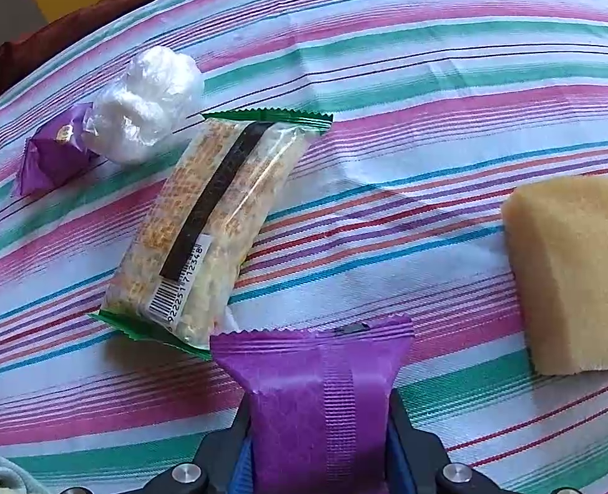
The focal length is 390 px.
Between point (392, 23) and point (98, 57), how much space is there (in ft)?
0.720

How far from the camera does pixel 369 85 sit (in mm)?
179

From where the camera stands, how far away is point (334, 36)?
0.200 meters

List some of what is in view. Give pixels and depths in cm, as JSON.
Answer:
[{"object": "purple snack packet", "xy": [316, 381], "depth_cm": 9.6}, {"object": "yellow sponge", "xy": [597, 275], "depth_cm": 8.8}, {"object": "white plastic ball", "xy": [148, 103], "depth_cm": 16.3}, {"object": "green-edged cereal bar", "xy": [210, 225], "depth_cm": 13.1}]

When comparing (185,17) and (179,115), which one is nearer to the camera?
(179,115)

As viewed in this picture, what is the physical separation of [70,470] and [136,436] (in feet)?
0.144

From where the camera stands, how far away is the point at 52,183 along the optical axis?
0.618ft

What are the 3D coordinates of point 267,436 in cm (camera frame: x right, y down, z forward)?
(-1.0, 4.9, 9.0)

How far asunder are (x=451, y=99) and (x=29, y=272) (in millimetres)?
236

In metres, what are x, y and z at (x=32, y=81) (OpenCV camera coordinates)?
(-0.253, -0.165, 0.269)

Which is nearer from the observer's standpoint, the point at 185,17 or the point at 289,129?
the point at 289,129

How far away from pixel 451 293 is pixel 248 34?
7.70 inches

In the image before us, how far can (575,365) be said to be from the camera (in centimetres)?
8.0

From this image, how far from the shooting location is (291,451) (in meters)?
0.089

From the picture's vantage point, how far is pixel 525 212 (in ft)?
0.365

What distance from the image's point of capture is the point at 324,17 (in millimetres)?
208

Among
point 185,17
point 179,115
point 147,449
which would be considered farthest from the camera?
point 185,17

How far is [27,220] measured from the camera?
18.9 centimetres
